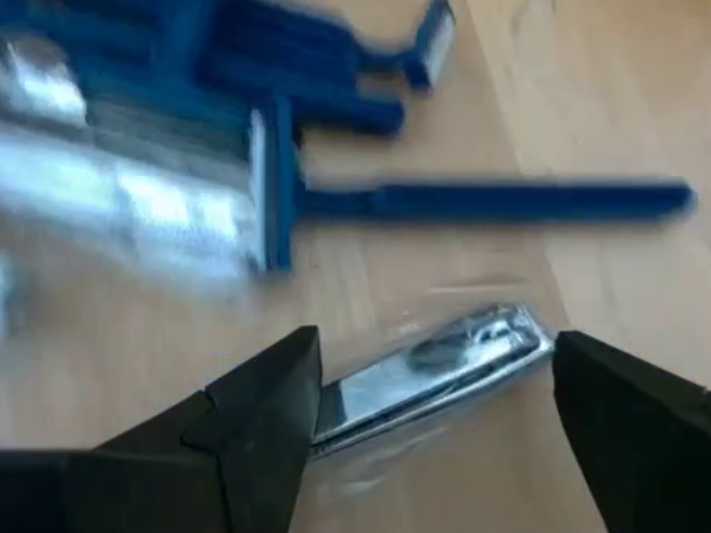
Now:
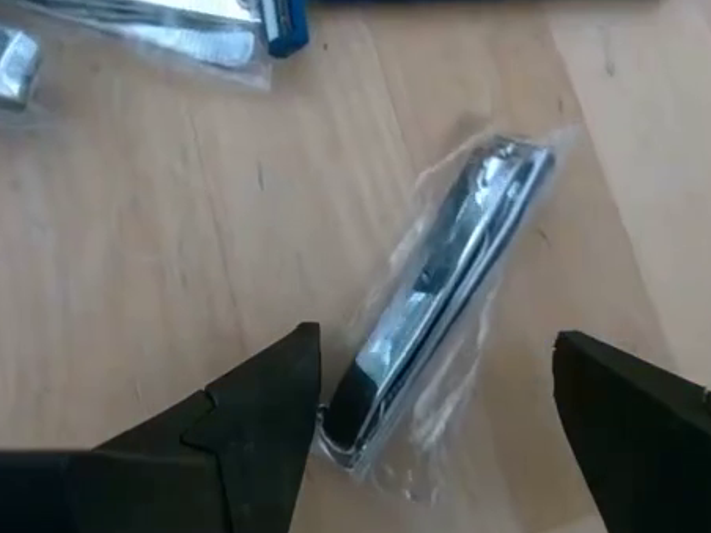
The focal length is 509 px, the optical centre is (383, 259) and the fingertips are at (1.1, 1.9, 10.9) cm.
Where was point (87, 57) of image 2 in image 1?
[70, 279]
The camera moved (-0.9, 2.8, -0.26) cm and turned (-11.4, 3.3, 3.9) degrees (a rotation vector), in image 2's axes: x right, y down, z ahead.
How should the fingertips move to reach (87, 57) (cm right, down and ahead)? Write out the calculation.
Same point in image 1: (70, 279)
Lens distortion: small
With the camera's turn undone = (70, 279) rotated by (11.4, -3.3, -3.9) degrees = (24, 199)
Parallax in y = 199 - 57 = 142 px
Pixels from centre = 199 - 259 = -60 px
Depth = (focal length · move down - pixels from centre · move ahead) / parallax = (509 · 2.8 - (-60) · (-0.26)) / 142 = (1425.2 - 15.6) / 142 = 1409.6 / 142 = 9.9 cm
Right of the camera = (x - centre x) · depth / focal length = (87 - 383) · 9.9 / 509 = -5.8 cm
Down from the camera = (y - centre y) · depth / focal length = (57 - 259) · 9.9 / 509 = -3.9 cm
From the fingertips = (right, down, depth) - fingertips = (-5.8, -3.9, 9.9) - (1.1, 1.9, 10.9) = (-6.9, -5.8, -1.0) cm
Would closing now pinch that exact spot? no
